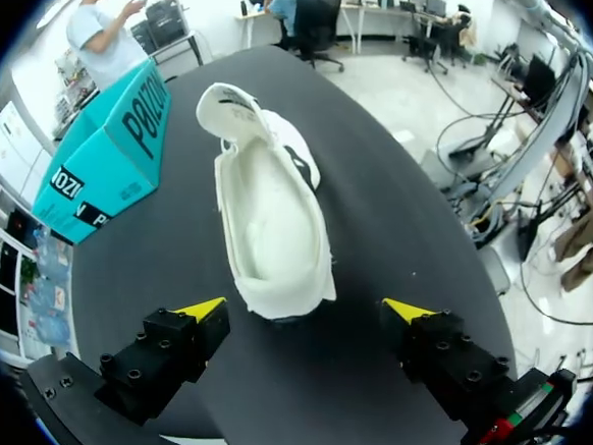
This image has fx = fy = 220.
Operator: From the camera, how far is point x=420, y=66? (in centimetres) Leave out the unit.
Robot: 197.2
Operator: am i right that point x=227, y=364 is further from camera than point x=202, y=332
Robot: Yes
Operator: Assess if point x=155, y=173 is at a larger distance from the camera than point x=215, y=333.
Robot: Yes
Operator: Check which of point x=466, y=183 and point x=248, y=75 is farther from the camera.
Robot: point x=466, y=183
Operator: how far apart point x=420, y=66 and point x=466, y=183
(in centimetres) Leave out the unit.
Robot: 244.3
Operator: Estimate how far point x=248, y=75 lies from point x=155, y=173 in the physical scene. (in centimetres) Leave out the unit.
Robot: 37.0
